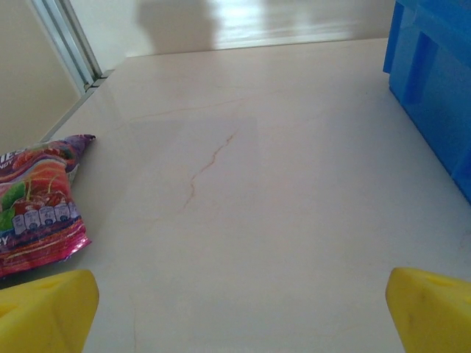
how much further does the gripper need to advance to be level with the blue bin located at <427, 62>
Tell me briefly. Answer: I'd say 16.9 cm.
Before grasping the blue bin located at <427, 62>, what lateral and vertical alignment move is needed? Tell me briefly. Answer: Correction is 14.5 cm to the right and 5.6 cm up.
